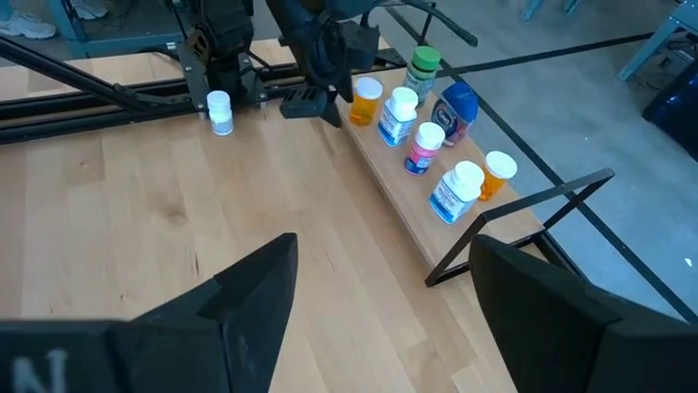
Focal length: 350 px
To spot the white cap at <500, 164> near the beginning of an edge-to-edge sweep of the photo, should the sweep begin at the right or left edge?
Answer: right
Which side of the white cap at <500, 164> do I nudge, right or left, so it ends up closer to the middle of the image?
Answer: right
